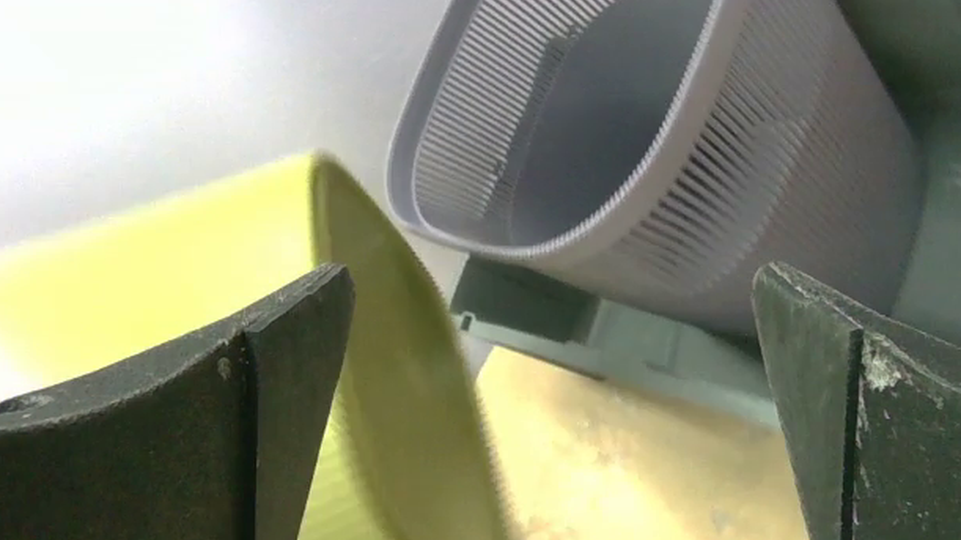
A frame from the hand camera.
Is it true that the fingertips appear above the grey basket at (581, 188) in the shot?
no

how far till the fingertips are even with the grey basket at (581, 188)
259 millimeters

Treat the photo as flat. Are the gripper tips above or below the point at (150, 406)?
above

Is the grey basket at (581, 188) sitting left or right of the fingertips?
right

